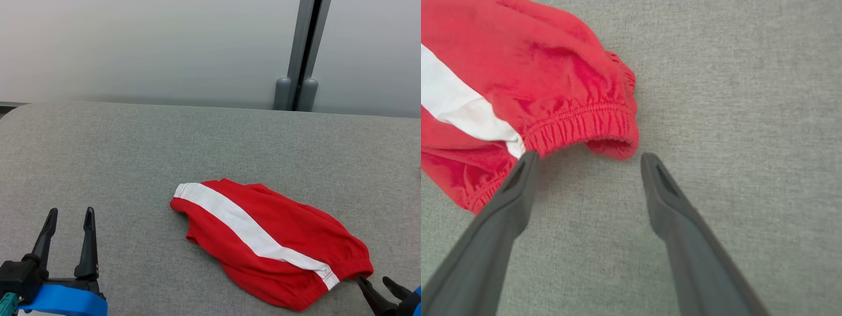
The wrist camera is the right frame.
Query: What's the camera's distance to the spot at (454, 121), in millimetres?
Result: 151
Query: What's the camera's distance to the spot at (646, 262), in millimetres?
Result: 153
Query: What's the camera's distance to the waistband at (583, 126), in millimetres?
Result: 132
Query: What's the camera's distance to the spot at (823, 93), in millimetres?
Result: 157
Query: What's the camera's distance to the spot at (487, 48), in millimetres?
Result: 155
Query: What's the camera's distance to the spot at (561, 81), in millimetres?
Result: 143
